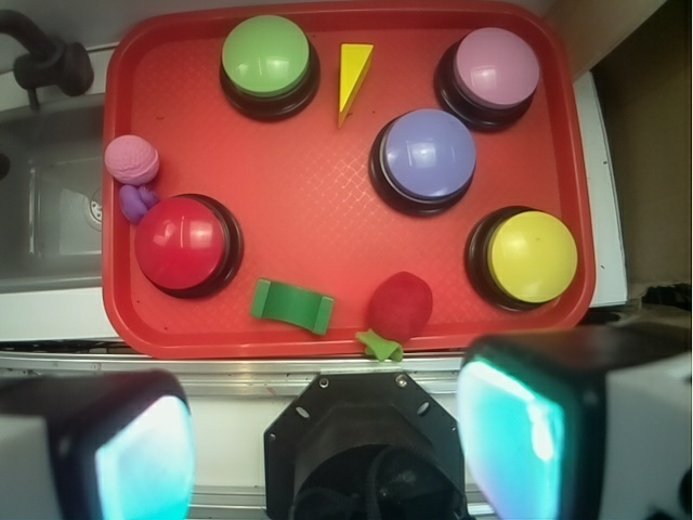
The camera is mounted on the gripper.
[request] Where in the image do you see the red button, and how far from the camera (in cm)? Not visible? Then just say "unknown".
[reply] (181, 243), 26.8 centimetres
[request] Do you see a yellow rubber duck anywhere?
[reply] no
[request] In the actual world, the surface at (286, 354) is how far from the purple blob at (136, 202)? [cm]
Not visible? Then just say "unknown".
[reply] 17.3
[request] At what distance from the camera does the pink ball appear? [cm]
Not visible? Then just say "unknown".
[reply] 27.7
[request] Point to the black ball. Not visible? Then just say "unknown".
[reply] unknown
